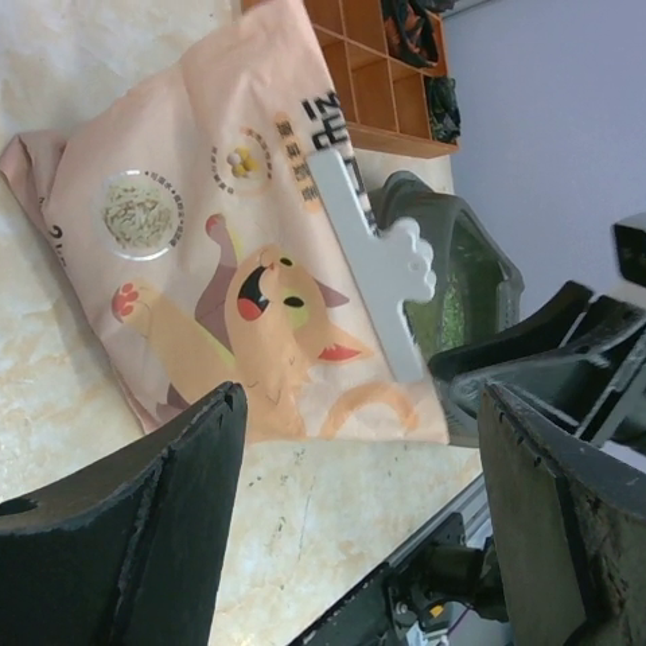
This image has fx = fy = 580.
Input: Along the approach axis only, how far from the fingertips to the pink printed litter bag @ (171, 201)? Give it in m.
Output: Around 0.169 m
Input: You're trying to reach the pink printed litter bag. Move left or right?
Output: Left
